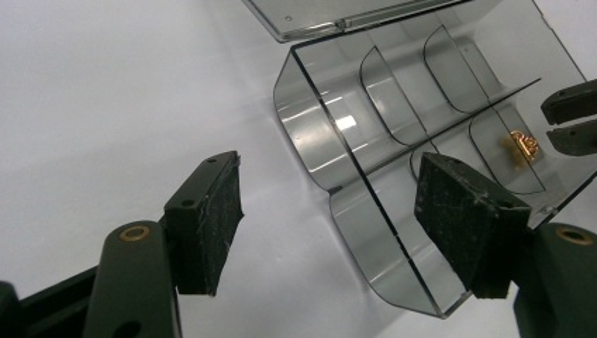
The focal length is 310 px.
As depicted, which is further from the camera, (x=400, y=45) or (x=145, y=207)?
(x=400, y=45)

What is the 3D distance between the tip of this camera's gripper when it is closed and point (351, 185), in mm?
15

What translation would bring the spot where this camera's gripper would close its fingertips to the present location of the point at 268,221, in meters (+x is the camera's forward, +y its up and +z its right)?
(0.028, -0.018, -0.024)

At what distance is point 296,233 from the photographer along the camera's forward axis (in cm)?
14.3

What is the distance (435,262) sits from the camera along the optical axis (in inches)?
6.40

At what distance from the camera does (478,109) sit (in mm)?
189

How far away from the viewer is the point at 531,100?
8.32 inches

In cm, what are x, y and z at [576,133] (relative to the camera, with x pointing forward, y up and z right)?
(16.0, 1.9, 14.8)

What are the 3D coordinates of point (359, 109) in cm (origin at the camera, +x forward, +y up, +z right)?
(17.6, 3.4, 3.6)

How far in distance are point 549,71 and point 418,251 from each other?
0.150 meters

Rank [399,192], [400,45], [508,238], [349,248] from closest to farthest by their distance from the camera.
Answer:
1. [508,238]
2. [349,248]
3. [399,192]
4. [400,45]

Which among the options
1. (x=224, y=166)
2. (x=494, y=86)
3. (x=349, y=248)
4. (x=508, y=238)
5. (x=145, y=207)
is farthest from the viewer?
(x=494, y=86)

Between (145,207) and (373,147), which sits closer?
(145,207)

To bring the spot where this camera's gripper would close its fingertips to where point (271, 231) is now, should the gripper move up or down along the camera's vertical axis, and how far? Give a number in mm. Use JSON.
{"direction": "down", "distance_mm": 22}

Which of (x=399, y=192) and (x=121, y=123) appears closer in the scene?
(x=121, y=123)

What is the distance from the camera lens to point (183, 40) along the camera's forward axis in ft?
0.506

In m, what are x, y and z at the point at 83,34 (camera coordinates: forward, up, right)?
(0.140, 0.062, -0.098)

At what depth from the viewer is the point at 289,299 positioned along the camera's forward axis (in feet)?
0.439

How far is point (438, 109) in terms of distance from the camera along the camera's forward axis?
198 millimetres

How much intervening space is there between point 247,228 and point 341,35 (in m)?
0.096

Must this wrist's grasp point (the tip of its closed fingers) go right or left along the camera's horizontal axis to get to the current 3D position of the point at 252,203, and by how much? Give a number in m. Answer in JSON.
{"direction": "left", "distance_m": 0.031}

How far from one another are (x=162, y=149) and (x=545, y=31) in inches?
9.31

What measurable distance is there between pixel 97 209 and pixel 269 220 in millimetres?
70

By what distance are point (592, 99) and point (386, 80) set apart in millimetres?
114

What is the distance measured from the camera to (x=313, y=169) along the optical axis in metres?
0.147

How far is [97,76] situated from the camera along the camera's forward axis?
0.136m

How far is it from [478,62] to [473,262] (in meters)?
0.206
